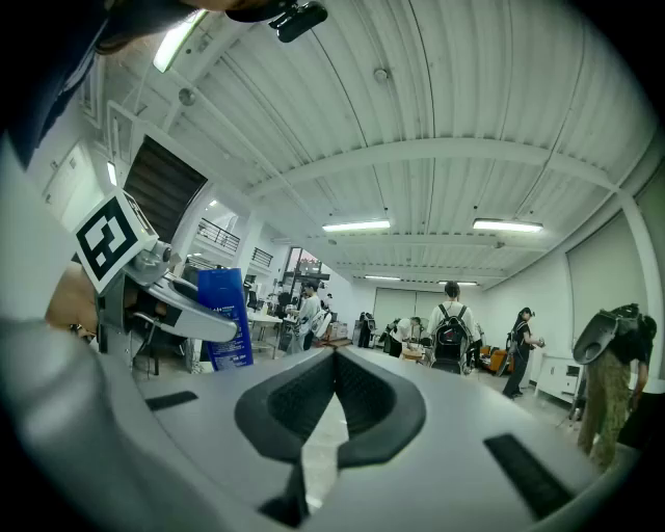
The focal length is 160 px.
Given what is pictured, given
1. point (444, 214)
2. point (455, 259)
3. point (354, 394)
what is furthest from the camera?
point (455, 259)

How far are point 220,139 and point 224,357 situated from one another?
2.676 m

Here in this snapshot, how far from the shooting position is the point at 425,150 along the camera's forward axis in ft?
4.008

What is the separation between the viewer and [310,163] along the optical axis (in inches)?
73.91

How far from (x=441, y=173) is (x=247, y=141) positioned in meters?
2.437

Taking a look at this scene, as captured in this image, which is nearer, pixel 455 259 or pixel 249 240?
pixel 249 240

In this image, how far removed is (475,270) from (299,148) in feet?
17.103

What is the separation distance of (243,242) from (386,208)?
2536mm

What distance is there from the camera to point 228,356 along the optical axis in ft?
0.464

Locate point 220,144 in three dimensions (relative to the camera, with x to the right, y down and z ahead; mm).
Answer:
(-1583, -1721, 1580)

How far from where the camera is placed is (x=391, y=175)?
1.821 meters

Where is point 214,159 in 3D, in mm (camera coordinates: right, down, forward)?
(-1863, -1691, 1814)

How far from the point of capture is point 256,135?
4.925 ft

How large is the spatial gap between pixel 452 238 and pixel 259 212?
3.774 m

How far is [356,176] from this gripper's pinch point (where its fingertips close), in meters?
2.301

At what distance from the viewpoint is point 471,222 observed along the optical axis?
2.160 metres

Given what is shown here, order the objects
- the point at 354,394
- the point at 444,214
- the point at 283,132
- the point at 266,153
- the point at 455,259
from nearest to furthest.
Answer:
the point at 354,394 < the point at 283,132 < the point at 266,153 < the point at 444,214 < the point at 455,259

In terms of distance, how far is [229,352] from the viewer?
14.2 cm

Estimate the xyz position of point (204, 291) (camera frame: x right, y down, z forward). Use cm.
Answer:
(-14.2, 2.7, 14.2)

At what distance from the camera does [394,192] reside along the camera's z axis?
209.4 centimetres

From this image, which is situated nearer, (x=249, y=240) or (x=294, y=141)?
(x=294, y=141)

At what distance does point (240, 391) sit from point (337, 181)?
246.0cm

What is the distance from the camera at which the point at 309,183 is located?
2261 millimetres

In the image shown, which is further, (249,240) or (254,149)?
(249,240)

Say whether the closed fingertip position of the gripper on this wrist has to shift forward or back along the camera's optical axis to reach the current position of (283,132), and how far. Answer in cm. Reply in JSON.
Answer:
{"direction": "forward", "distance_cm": 136.0}

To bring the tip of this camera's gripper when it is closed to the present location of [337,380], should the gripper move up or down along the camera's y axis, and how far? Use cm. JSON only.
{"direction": "down", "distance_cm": 2.9}

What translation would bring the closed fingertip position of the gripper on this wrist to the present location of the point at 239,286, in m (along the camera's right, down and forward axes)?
(-0.101, -0.031, 0.058)
